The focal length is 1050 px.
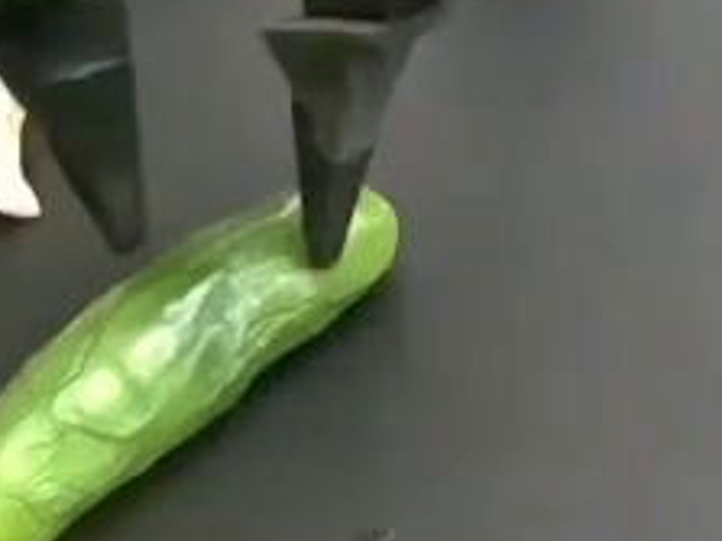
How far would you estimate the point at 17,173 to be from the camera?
1.258 feet

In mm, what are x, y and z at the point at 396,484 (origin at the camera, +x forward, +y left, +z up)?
(293, -10, -60)

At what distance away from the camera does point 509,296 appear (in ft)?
1.088

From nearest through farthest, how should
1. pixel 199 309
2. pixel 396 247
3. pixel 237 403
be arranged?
pixel 199 309 → pixel 237 403 → pixel 396 247

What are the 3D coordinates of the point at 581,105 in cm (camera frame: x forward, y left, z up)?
(38.6, -8.1, 6.0)

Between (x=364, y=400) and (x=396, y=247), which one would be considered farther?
(x=396, y=247)

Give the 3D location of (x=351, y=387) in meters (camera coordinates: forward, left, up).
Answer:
(0.317, 0.002, -0.035)

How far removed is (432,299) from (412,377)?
0.030m

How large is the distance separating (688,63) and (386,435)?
19.6cm

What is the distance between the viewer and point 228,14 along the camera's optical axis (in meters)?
0.443

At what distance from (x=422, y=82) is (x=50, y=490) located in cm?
20.8

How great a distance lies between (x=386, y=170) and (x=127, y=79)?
0.307ft

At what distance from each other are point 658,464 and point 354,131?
0.123 m

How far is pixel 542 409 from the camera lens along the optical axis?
0.991ft

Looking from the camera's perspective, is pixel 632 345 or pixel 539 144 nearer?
pixel 632 345

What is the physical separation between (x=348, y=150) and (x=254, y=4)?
18.4cm

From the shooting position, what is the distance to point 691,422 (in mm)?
292

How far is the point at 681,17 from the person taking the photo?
16.31 inches

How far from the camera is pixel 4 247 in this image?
374 millimetres

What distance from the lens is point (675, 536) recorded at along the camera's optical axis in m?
0.270

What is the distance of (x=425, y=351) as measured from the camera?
0.322 meters

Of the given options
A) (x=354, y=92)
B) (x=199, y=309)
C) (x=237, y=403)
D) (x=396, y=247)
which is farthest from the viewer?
(x=396, y=247)
